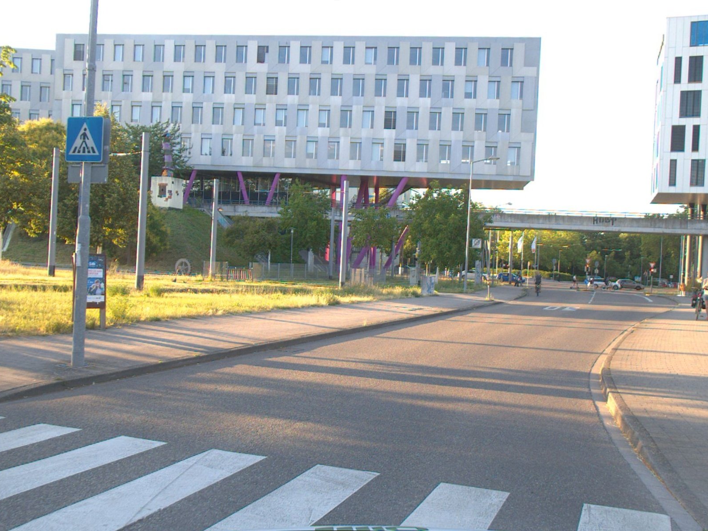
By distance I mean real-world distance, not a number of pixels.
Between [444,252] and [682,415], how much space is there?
152ft

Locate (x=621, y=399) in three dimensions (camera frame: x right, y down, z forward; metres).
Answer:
(3.15, 1.51, 8.55)

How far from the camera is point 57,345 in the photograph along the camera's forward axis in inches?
429

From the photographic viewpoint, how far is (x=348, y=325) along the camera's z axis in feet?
57.5

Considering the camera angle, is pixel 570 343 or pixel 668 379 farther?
pixel 570 343

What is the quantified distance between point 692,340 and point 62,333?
13105 millimetres

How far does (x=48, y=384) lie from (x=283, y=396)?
279 centimetres

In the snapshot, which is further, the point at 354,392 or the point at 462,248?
the point at 462,248

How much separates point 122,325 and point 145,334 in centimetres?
148

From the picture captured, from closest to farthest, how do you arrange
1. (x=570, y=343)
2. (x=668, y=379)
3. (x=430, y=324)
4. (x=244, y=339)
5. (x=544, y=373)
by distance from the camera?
(x=668, y=379), (x=544, y=373), (x=244, y=339), (x=570, y=343), (x=430, y=324)

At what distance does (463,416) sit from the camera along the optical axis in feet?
24.7

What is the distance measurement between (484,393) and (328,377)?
2.20 meters

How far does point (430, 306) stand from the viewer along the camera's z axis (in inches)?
1087

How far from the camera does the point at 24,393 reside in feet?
26.3

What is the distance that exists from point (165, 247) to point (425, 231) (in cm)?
2209

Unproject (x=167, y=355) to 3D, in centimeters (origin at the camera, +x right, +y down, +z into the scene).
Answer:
(-283, 130, 1078)

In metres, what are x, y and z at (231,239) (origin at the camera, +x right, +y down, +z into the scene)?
(-11.24, -2.30, 65.26)

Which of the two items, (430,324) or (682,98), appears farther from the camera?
(682,98)

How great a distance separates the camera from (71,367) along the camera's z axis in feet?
30.5

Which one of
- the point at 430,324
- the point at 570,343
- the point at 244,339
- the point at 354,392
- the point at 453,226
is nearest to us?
the point at 354,392

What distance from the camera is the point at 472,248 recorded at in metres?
53.7

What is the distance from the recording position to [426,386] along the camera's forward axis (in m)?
9.49

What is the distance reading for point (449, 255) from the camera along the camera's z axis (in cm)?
5415
